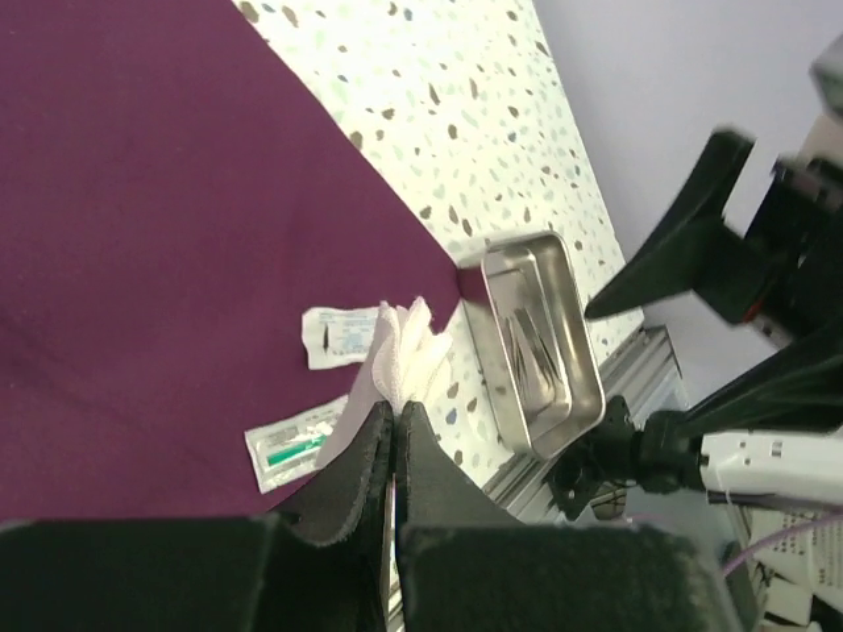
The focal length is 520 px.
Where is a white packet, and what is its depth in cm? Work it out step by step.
Pixel: (335, 335)
Edge pixels: (339, 310), (339, 365)
Apparent size = 365 − 310 = 55 px
Real size ≈ 4.7 cm
Depth = focal length × real size / apparent size = 520 × 4.7 / 55 = 44.4 cm
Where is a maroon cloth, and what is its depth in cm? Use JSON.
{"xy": [189, 204], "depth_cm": 37.6}
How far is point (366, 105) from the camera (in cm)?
50.8
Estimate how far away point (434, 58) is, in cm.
58.2
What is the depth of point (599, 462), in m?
0.63
